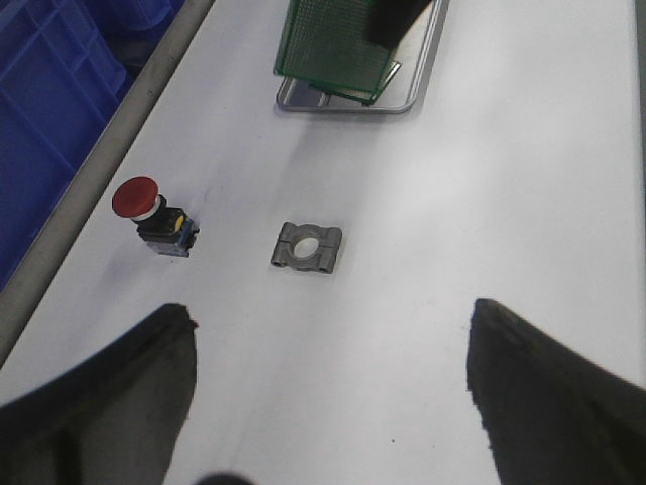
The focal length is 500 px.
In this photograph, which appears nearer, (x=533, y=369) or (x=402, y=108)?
(x=533, y=369)

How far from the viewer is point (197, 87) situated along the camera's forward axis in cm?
55.4

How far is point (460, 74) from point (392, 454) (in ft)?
1.104

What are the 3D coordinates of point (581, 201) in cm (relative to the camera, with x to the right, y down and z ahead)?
(19.2, -1.5, 37.3)

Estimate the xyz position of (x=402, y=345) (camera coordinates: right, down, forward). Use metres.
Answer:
(0.055, 0.086, 0.350)

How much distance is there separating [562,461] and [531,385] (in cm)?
1.3

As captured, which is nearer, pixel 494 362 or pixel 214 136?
pixel 494 362

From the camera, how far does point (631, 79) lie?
0.420 metres

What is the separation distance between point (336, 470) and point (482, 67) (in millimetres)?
366

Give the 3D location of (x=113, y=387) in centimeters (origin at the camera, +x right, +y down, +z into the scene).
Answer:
(-3.3, 2.6, 7.9)

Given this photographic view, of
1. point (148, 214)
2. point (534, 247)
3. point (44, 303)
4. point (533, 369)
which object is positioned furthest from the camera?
point (44, 303)

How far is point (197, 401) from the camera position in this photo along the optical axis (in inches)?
14.35

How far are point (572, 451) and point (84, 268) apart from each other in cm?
45.7

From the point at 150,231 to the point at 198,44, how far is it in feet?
0.936

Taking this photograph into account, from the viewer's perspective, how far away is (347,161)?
452mm

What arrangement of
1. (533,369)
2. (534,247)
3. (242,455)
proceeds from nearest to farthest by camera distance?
(533,369), (242,455), (534,247)

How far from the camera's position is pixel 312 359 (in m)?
0.361

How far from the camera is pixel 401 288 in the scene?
37.2cm

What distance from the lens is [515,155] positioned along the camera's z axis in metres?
0.410

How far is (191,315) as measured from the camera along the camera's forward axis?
404mm

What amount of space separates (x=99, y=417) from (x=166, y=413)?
0.029 metres

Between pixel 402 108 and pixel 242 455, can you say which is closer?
pixel 242 455

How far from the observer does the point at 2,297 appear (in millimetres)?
413
